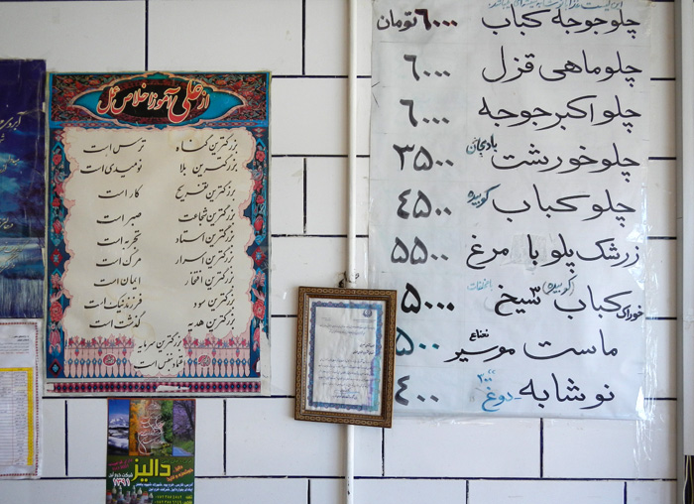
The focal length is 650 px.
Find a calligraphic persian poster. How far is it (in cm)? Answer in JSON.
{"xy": [159, 233], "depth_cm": 138.9}
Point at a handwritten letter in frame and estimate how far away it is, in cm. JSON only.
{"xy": [345, 355], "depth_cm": 138.3}
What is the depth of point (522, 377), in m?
1.383
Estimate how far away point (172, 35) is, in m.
1.400
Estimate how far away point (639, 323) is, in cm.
138.7
